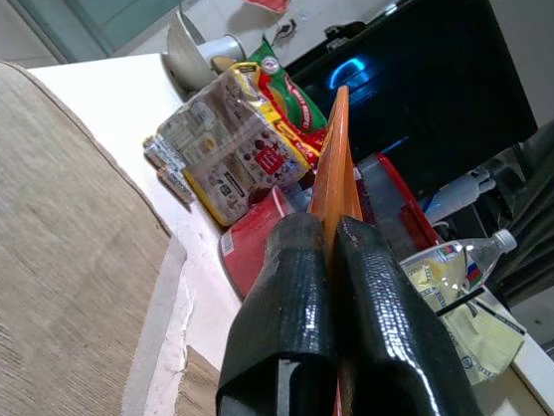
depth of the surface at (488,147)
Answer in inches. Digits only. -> 23.5
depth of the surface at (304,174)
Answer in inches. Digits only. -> 19.4
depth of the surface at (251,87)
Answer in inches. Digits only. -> 17.3
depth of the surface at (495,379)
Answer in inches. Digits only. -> 19.5
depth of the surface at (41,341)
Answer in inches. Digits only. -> 7.0
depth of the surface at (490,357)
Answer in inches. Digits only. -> 18.6
